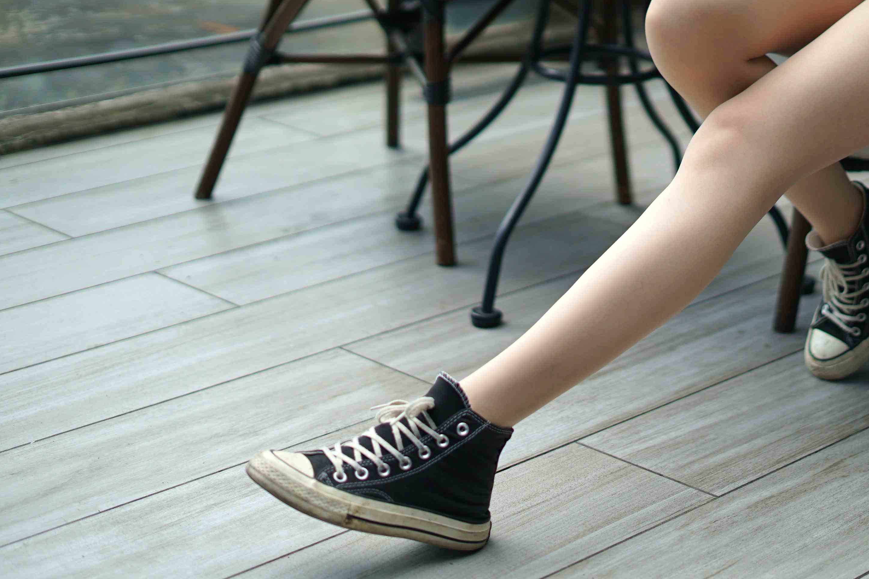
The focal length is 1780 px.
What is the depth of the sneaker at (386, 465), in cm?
172.1
